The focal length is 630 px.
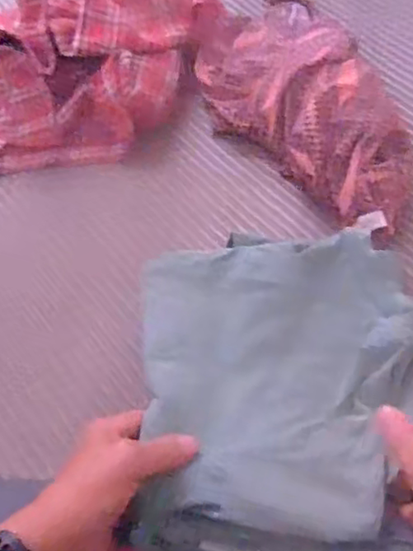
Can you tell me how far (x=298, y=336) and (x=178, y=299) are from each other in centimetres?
10.3

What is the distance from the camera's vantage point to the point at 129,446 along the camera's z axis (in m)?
0.427

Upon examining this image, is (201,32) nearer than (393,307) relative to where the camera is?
No

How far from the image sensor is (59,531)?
1.283 feet

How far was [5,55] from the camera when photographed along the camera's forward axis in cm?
64.2

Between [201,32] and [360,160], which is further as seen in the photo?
[201,32]

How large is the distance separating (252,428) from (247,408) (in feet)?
0.060

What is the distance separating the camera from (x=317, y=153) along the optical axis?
0.569 metres

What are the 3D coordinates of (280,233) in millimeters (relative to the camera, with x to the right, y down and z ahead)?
(78, -44, 659)

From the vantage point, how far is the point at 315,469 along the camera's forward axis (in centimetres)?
44.6

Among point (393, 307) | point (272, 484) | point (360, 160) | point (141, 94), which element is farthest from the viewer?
point (141, 94)

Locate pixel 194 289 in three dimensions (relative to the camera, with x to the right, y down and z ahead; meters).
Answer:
(-0.009, 0.012, 0.532)

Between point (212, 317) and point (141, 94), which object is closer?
point (212, 317)

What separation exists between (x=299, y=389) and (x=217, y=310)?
0.094 meters

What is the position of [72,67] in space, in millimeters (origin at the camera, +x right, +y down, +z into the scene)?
(-134, -210, 639)

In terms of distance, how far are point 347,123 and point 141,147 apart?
217 mm

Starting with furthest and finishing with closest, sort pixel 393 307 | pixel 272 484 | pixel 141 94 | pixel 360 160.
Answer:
pixel 141 94 > pixel 360 160 > pixel 393 307 > pixel 272 484

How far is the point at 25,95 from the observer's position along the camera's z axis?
25.75 inches

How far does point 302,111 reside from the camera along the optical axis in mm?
579

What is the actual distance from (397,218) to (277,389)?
0.655 ft

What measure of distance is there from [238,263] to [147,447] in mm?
181

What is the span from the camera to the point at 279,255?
537mm

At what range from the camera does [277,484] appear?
0.443 metres
